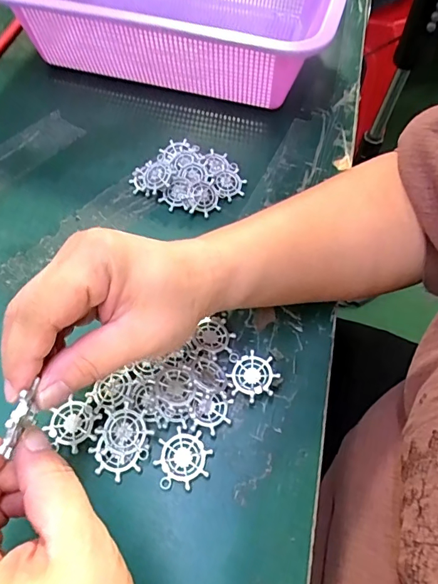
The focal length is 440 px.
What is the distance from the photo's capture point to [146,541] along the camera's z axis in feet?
0.782

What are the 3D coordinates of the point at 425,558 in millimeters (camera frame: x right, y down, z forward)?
(86, 112, 190)

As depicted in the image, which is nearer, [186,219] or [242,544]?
[242,544]

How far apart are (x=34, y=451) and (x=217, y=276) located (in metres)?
0.117

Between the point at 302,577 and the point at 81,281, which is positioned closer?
the point at 81,281

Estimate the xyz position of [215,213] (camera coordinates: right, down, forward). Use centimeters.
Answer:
(-0.3, -6.2, 35.0)

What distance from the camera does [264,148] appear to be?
15.33 inches

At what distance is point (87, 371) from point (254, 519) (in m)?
0.128

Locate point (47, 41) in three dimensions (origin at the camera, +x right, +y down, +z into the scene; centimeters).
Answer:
(-15.4, -22.5, 39.0)

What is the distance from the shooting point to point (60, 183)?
0.361 m

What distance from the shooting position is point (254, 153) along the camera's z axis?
38.3 cm

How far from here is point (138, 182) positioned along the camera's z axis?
1.170 ft

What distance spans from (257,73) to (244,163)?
0.235ft

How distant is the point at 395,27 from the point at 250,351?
0.980m

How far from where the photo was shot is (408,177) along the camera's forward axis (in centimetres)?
28.4

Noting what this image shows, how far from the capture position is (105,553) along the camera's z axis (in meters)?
0.169

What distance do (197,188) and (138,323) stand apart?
173 millimetres

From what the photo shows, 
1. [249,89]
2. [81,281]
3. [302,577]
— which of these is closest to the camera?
[81,281]

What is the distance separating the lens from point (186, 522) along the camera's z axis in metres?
0.243

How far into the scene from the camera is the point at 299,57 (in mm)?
334

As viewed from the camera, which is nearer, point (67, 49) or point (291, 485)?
point (291, 485)

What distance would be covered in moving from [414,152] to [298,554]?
248 mm

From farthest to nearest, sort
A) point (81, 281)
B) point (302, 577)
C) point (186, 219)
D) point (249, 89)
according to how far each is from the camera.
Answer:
point (249, 89) → point (186, 219) → point (302, 577) → point (81, 281)
